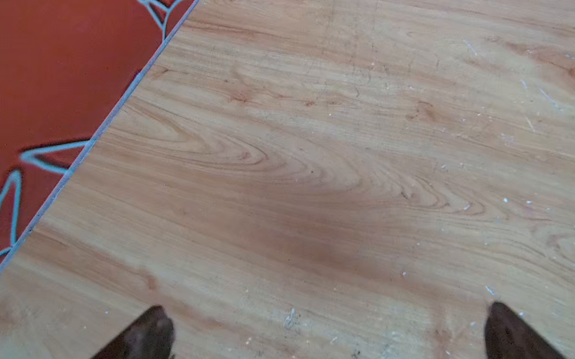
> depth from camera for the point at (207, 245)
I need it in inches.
10.4 inches
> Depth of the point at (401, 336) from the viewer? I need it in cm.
22.3 centimeters
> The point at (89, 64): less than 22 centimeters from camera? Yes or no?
no
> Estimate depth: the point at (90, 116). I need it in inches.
14.2 inches
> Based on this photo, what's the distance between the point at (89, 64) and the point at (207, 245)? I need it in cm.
22.5 centimeters
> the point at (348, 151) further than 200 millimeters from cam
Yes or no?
yes
